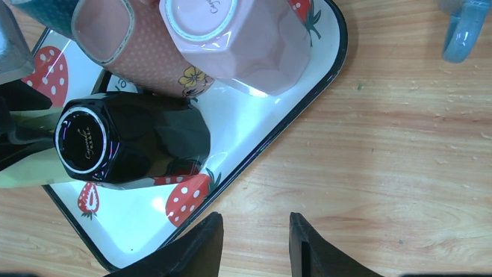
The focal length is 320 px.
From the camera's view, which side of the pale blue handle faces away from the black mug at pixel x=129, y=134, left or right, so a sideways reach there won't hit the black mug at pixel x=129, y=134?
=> right
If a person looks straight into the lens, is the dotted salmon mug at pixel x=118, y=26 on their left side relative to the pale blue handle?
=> no
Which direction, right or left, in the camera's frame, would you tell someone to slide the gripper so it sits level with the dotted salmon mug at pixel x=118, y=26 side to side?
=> left
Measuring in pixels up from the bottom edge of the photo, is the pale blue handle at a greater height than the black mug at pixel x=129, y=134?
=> yes
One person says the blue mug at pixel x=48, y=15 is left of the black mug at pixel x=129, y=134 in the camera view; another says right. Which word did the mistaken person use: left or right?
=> right
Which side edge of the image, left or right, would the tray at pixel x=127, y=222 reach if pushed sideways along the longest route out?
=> right
